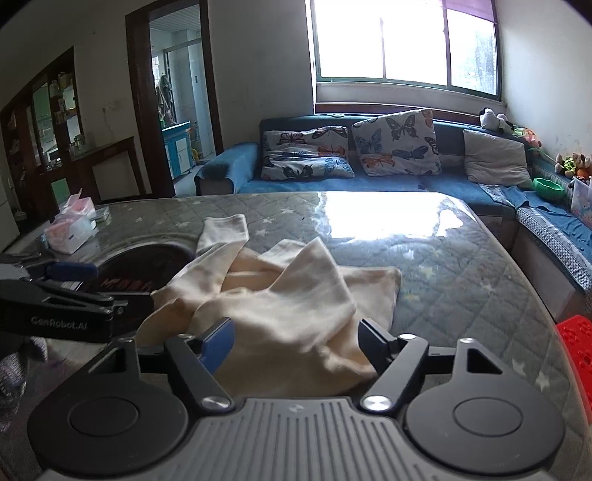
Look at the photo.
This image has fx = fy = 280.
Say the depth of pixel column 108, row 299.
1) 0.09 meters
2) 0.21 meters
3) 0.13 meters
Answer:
3
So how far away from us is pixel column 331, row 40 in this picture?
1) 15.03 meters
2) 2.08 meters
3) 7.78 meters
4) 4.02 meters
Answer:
2
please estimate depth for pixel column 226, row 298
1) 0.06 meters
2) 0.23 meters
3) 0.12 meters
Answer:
2
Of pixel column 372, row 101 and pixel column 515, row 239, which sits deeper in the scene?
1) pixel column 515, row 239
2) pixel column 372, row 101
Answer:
2
